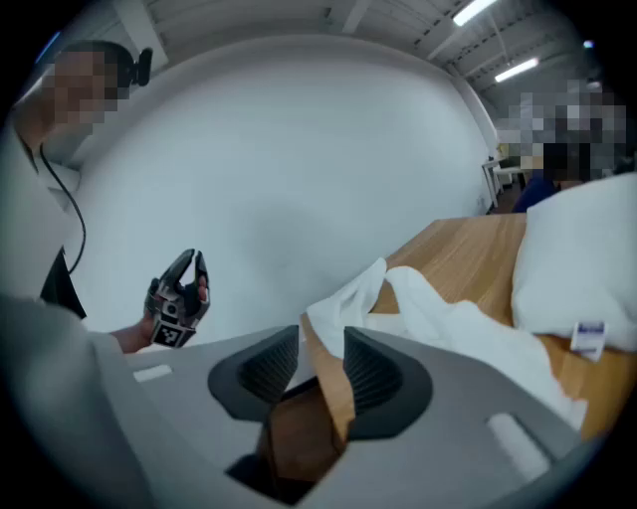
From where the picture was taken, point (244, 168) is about 708 mm away.
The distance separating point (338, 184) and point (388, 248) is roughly 548 mm.
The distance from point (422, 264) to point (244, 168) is 951 mm.
